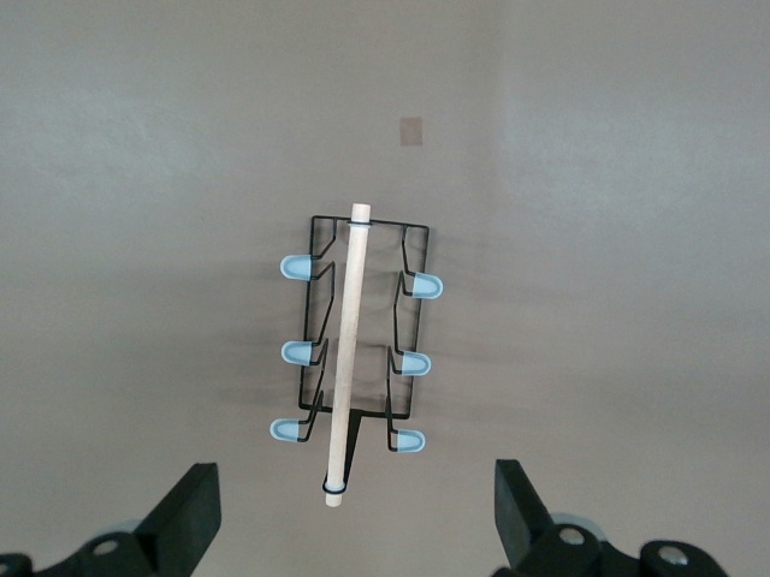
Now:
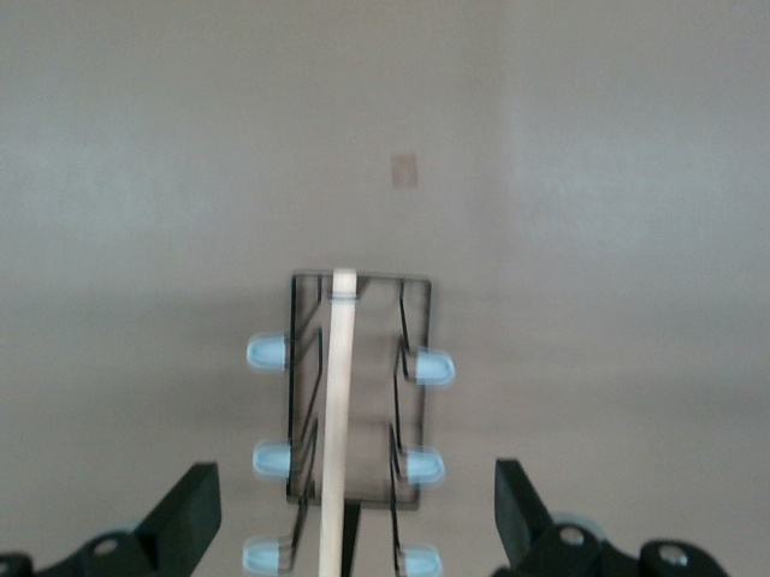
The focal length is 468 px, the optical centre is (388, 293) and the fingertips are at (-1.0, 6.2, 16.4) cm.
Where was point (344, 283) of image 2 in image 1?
[360, 214]
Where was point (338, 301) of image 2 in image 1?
[355, 224]
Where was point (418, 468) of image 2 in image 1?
[411, 363]
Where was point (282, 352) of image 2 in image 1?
[308, 265]
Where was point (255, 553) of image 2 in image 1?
[280, 425]
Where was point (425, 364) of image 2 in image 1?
[420, 282]
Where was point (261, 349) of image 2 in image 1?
[292, 263]
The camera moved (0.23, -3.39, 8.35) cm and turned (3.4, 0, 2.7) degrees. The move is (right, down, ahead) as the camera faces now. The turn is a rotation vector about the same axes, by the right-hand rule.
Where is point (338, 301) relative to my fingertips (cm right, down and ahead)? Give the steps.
In image 1: (355, 224)
Lens distortion: small
With the camera's turn undone = (355, 224) rotated by (-3.4, 0, -2.7) degrees = (353, 254)
Shift in y = 254 − 301 = -47 px
Pixels from centre = 254 − 293 = -39 px
Depth = (focal length × move down − pixels from centre × move ahead) ÷ shift = (468 × (-3.39) − (-39) × 8.35) ÷ (-47) = (-1586.52 − (-325.65)) ÷ (-47) = -1260.87 ÷ (-47) = 26.8 cm
Right of the camera = (x − centre x) × depth ÷ focal length = (338 − 388) × 26.8 ÷ 468 = -2.9 cm
Down from the camera = (y − centre y) × depth ÷ focal length = (301 − 293) × 26.8 ÷ 468 = 0.5 cm
Offset = (right, down, depth) − fingertips = (-2.9, 0.5, 26.8) − (-1.0, 6.2, 16.4) = (-1.9, -5.7, 10.4) cm
Between the fingers? no
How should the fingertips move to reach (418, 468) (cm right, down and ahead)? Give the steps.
In image 1: (411, 363)
Lens distortion: small
With the camera's turn undone = (411, 363) rotated by (-3.4, 0, -2.7) degrees = (415, 390)
Shift in y = 390 − 468 = -78 px
Pixels from centre = 390 − 293 = 97 px
Depth = (focal length × move down − pixels from centre × move ahead) ÷ shift = (468 × (-3.39) − 97 × 8.35) ÷ (-78) = (-1586.52 − 809.95) ÷ (-78) = -2396.47 ÷ (-78) = 30.7 cm
Right of the camera = (x − centre x) × depth ÷ focal length = (418 − 388) × 30.7 ÷ 468 = 2.0 cm
Down from the camera = (y − centre y) × depth ÷ focal length = (468 − 293) × 30.7 ÷ 468 = 11.5 cm
Offset = (right, down, depth) − fingertips = (2.0, 11.5, 30.7) − (-1.0, 6.2, 16.4) = (3.0, 5.3, 14.3) cm
Between the fingers? no
